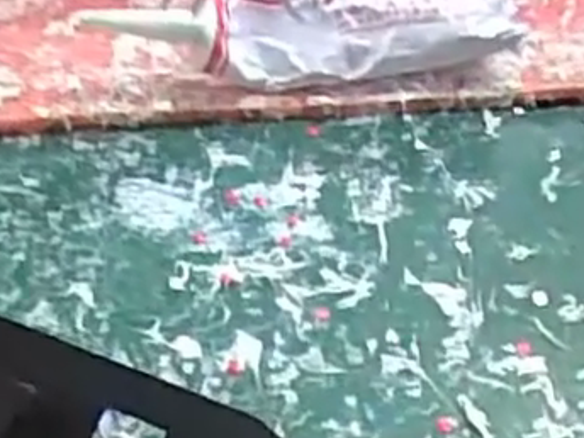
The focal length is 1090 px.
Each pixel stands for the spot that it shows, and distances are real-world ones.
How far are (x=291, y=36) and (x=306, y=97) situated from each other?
0.019 metres

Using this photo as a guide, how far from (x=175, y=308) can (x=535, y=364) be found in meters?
0.093

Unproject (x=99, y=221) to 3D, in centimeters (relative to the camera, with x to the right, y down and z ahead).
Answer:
(-5.2, 0.1, 30.2)

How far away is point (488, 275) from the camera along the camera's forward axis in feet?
0.957

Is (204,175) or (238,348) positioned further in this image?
(204,175)

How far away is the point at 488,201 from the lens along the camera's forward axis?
0.309 m

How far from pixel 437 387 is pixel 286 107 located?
10.2cm

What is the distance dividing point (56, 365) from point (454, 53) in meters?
0.150

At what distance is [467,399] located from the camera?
267mm

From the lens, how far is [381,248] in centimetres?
29.7

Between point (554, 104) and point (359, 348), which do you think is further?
point (554, 104)

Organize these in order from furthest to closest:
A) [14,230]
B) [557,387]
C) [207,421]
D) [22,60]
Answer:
[22,60], [14,230], [557,387], [207,421]

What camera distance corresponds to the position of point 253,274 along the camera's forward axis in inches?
11.45

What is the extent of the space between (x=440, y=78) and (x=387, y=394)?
110 mm

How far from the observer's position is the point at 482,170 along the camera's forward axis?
1.036 feet

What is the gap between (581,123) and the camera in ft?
1.085

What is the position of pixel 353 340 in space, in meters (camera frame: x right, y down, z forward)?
(0.016, 0.031, 0.277)

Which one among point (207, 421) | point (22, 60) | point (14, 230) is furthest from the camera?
point (22, 60)

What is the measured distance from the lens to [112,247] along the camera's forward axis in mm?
296

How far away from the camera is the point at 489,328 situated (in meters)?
0.282

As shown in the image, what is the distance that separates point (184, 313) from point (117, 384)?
0.037 meters

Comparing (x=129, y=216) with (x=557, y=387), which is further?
(x=129, y=216)

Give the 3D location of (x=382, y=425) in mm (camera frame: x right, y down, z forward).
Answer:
(22, 49, 263)
